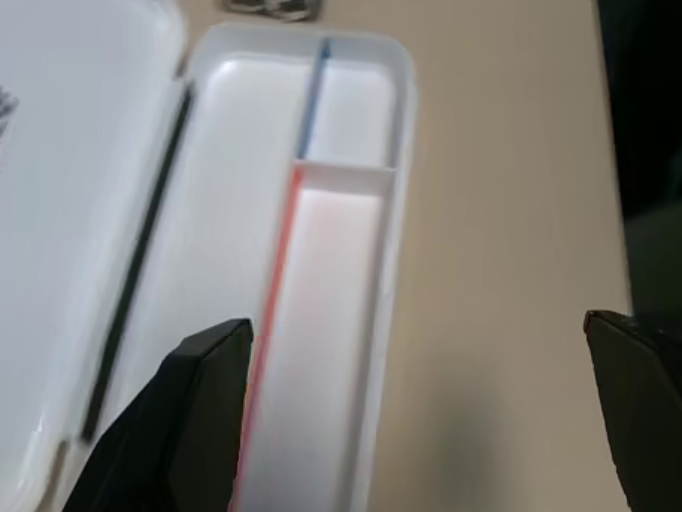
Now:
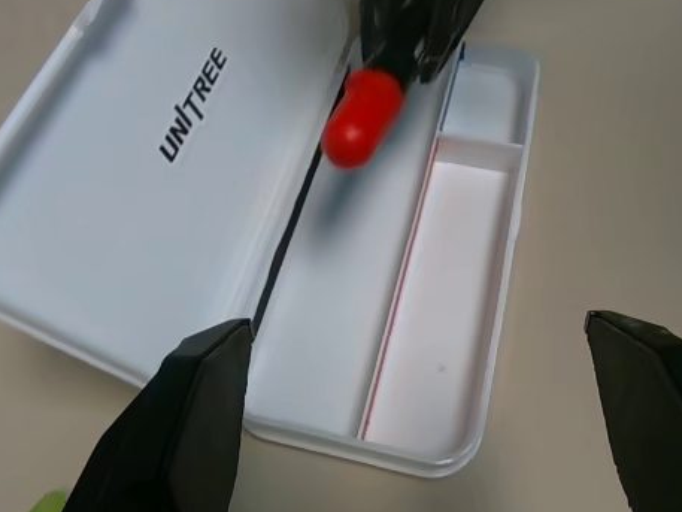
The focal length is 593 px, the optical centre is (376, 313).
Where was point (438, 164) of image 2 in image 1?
[302, 193]
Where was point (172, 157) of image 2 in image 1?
out of view
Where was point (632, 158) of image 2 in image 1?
[525, 163]
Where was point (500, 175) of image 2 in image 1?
[374, 200]
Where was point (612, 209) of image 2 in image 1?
[504, 228]
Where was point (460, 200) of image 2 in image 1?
[329, 235]
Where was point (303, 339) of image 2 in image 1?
hidden
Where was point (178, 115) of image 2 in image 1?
out of view
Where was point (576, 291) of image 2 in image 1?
[464, 334]
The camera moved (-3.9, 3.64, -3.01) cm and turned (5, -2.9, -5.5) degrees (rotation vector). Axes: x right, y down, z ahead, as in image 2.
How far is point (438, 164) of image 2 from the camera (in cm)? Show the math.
Same point in image 1: (302, 193)
Lens distortion: small
With the camera's turn undone = (302, 193) rotated by (-5, 2.9, 5.5) degrees = (342, 241)
Shift in x = 342 − 438 = -96 px
Pixels from centre = 342 − 376 = -34 px
Depth = (focal length × move right − pixels from centre × move ahead) / shift = (593 × (-3.9) − (-34) × (-3.01)) / (-96) = (-2312.7 − 102.34) / (-96) = -2415.04 / (-96) = 25.2 cm
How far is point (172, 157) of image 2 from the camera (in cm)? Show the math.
Same point in image 1: out of view, so can't triangulate
Estimated depth ≈ 19.7 cm
